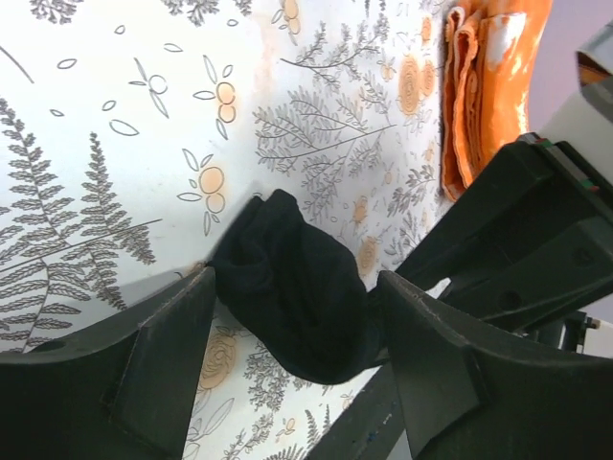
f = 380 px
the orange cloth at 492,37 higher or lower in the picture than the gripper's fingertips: higher
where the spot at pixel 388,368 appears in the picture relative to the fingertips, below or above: below
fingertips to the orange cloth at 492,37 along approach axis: 26.1 cm
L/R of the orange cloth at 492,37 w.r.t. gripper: right
